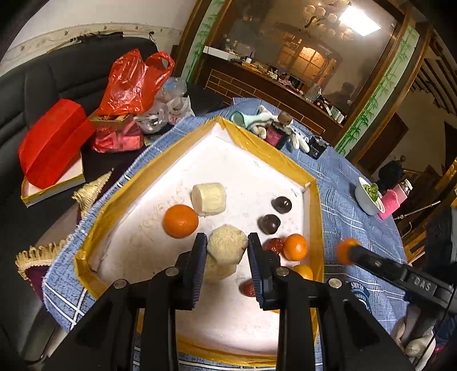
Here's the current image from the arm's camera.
If the camera's view of one object were obstructed by the other after lining them up, which would be getting obstructed, the beige rough-skinned chunk at pixel [227, 244] or the wrinkled red date at pixel [246, 287]?
The wrinkled red date
If a radar at the camera scanned the scene, which of the beige rough-skinned chunk at pixel [227, 244] or the wrinkled red date at pixel [246, 287] would give the longer echo delay?
The wrinkled red date
